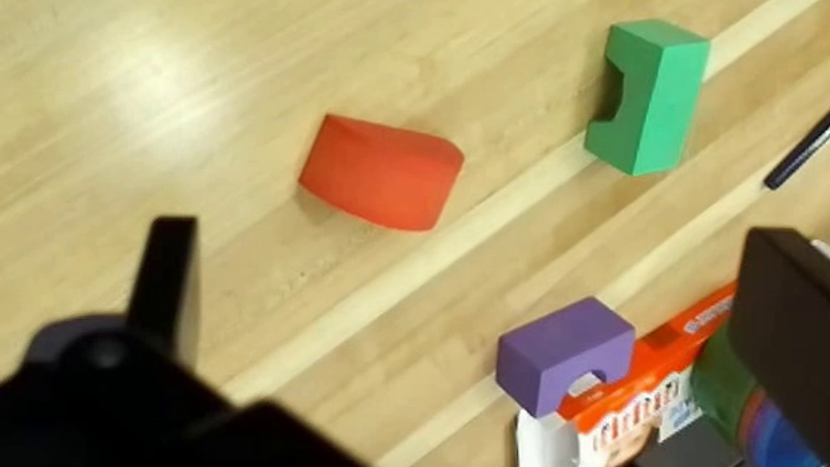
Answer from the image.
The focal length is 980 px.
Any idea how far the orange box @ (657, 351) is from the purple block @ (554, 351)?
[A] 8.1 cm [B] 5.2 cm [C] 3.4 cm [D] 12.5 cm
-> [D] 12.5 cm
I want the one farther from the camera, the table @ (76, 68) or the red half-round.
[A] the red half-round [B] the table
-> [A] the red half-round
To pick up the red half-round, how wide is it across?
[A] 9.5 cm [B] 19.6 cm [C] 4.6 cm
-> [C] 4.6 cm
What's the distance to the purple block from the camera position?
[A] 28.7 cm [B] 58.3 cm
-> [B] 58.3 cm
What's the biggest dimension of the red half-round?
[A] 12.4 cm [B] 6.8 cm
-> [B] 6.8 cm
